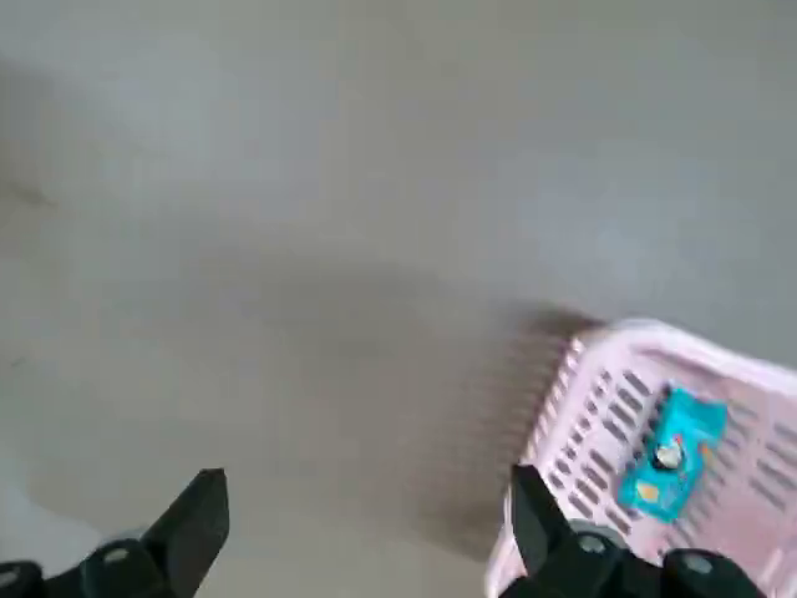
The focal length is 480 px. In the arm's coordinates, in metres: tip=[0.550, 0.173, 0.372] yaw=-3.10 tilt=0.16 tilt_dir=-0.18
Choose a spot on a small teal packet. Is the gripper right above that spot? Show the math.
Small teal packet: at (656, 488)
Going straight down, the gripper lands at: (446, 324)
Offset right in the image ≈ 0.210 m
Offset up in the image ≈ -0.159 m
Image right, in the arm's axes = (cos(yaw), sin(yaw)) = (cos(-3.10), sin(-3.10)) = (-0.999, -0.042)
Image up, in the arm's axes = (-sin(yaw), cos(yaw)) = (0.042, -0.999)
Move = offset right × image right + offset up × image up = 0.210 × (-0.999, -0.042) + (-0.159) × (0.042, -0.999) = (-0.216, 0.150) m
Target = tip + move = (0.550, 0.173) + (-0.216, 0.150) = (0.334, 0.323) m
Length of the move = √((-0.216)² + 0.150²) = 0.263 m
Lined up (within 0.02 m)? 0.263 ≥ 0.02, so no
